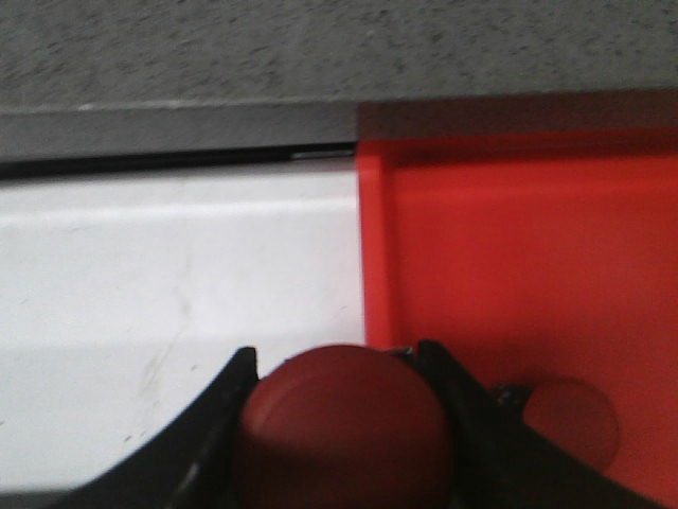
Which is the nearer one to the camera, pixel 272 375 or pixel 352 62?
pixel 272 375

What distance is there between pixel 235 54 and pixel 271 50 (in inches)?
0.66

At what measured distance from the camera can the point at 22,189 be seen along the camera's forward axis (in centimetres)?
32.8

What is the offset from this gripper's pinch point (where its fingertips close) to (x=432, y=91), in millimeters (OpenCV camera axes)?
(41, -99, 119)

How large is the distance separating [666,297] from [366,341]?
0.175m

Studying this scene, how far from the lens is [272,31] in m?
0.245

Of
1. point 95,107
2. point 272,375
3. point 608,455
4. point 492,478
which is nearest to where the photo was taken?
point 492,478

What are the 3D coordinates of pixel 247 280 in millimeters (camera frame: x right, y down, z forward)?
(-52, 23, 309)

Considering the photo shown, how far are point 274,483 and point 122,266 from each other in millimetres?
262

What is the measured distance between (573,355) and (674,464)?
0.072 m

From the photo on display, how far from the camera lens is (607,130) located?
0.277m

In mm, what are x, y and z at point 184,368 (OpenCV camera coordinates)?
(-85, 71, 294)

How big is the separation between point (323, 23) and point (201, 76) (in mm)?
62

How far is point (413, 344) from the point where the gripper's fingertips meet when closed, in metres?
0.184

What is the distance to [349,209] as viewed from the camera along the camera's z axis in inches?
12.61

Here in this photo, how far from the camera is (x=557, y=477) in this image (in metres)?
0.066

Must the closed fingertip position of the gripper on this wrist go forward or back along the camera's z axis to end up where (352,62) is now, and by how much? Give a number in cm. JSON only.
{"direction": "forward", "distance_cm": 12.4}

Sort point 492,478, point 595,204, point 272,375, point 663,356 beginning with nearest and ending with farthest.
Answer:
point 492,478 < point 272,375 < point 663,356 < point 595,204

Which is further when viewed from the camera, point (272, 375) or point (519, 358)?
point (519, 358)

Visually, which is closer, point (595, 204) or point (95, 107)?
point (95, 107)

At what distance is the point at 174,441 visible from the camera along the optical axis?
0.251 feet

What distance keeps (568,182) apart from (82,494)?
1.033ft

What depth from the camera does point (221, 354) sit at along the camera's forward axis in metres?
0.296

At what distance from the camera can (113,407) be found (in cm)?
28.8

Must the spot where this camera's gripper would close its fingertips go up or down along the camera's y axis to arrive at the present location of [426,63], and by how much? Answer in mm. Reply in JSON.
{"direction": "up", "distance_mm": 114}

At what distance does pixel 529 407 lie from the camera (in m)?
0.215

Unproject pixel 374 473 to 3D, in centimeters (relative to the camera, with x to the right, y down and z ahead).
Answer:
(0.6, 3.5, 8.0)
